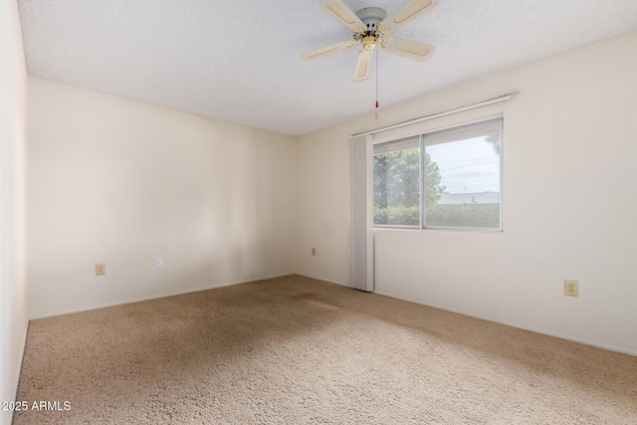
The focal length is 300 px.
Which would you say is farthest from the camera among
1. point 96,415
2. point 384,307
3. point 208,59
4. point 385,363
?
point 384,307

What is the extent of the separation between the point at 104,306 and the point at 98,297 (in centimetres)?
11

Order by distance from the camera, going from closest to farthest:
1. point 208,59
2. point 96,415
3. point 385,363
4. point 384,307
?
1. point 96,415
2. point 385,363
3. point 208,59
4. point 384,307

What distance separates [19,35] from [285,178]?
3300 mm

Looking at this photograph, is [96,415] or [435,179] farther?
[435,179]

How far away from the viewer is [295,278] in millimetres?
4613

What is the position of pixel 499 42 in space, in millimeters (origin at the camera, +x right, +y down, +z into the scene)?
(1371, -1291, 2244)

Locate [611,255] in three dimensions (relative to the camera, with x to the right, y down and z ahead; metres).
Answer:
(2.17, 0.32, 2.19)

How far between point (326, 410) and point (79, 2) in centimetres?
277

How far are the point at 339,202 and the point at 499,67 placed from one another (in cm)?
238

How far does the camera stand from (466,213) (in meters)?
3.09

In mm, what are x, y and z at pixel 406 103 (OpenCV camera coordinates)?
(1035, -1287, 3477)

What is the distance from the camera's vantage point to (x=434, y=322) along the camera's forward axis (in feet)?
8.96

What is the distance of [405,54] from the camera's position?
6.63ft

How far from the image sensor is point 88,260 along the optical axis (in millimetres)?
3051

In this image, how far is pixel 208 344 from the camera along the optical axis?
7.36 feet

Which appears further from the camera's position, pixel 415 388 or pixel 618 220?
pixel 618 220

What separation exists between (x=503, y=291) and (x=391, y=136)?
2.06 metres

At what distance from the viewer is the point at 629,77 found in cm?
214

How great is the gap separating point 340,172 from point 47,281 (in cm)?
347

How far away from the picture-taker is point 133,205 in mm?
3361

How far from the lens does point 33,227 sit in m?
2.76
